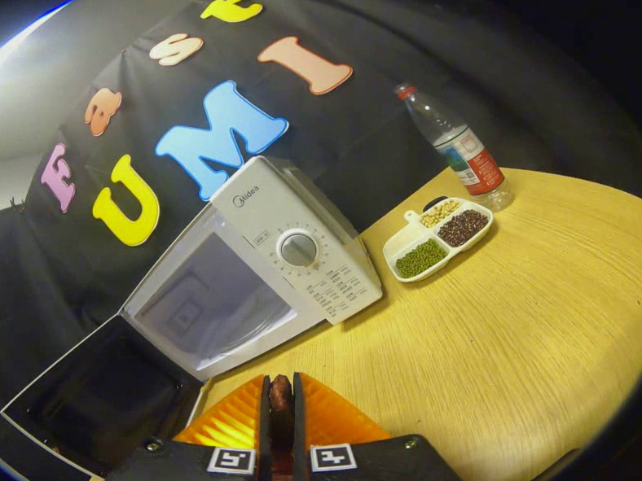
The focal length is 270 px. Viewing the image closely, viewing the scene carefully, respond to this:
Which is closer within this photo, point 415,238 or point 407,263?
point 407,263

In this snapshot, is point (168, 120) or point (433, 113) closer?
point (433, 113)

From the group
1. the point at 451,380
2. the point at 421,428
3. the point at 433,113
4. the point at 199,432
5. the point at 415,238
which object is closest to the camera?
the point at 199,432

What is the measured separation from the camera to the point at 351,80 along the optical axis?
2.077 feet

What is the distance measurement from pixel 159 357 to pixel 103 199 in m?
0.78

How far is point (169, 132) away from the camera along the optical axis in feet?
2.27

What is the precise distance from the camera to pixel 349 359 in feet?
0.87

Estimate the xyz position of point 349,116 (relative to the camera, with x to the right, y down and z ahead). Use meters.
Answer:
(0.088, -0.391, 0.661)

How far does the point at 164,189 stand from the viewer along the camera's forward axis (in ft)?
2.41

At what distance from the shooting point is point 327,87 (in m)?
0.64

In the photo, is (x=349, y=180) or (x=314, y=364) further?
(x=349, y=180)

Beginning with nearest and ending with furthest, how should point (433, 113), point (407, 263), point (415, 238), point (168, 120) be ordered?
point (433, 113), point (407, 263), point (415, 238), point (168, 120)

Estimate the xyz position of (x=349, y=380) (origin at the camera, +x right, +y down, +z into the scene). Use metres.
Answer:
(0.033, 0.157, 0.231)

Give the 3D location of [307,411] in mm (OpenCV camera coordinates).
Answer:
(-3, 81, 90)

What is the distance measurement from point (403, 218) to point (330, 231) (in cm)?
27.6

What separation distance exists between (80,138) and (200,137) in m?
0.66

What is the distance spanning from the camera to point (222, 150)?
27.58 inches

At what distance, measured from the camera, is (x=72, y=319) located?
28.99 inches

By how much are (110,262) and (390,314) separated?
1030mm

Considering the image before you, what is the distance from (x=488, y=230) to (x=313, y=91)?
2.069 ft

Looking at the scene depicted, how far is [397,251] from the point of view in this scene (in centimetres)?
38.5

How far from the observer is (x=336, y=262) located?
0.30 metres

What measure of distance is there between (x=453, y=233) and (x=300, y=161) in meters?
0.50
